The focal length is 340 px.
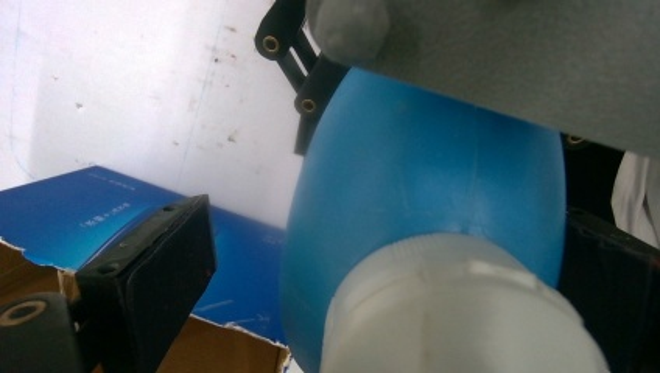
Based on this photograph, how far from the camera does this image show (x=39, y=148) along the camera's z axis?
0.351 metres

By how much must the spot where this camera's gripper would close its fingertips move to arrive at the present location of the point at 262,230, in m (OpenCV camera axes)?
(-0.079, 0.037, 0.231)

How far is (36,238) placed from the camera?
8.62 inches

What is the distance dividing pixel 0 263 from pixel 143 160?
14.1 cm

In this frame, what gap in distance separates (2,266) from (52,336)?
0.329 metres

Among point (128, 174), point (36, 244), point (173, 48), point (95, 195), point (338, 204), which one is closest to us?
point (338, 204)

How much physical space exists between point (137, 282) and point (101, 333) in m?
0.011

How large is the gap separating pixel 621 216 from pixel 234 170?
422mm

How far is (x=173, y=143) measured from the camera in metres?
0.346

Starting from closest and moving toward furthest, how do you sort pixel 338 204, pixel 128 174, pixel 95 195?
pixel 338 204 < pixel 95 195 < pixel 128 174

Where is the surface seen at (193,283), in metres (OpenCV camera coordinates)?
(-0.037, 0.026, 0.091)

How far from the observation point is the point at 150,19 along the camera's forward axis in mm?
314

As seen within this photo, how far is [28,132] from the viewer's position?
1.137ft

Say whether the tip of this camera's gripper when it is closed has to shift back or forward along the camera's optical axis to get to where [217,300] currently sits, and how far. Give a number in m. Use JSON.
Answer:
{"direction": "forward", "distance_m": 0.114}

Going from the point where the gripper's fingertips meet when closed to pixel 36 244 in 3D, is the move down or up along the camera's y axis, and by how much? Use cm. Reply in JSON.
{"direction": "down", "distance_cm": 3.0}

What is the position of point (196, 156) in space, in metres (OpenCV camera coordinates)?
(-0.138, -0.032, 0.348)

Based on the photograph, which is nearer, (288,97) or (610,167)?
(288,97)

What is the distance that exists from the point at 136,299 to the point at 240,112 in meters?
0.292

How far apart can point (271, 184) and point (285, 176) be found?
0.056 feet

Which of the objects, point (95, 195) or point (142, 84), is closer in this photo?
point (95, 195)

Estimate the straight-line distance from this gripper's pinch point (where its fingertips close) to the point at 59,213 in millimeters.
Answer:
256

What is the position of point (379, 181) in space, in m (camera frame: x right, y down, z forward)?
(0.009, -0.001, 0.061)

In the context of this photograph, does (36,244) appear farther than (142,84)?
No

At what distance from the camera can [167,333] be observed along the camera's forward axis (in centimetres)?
7.7

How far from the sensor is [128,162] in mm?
352

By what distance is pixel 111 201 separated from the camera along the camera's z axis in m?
0.296

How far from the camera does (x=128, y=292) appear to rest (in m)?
0.063
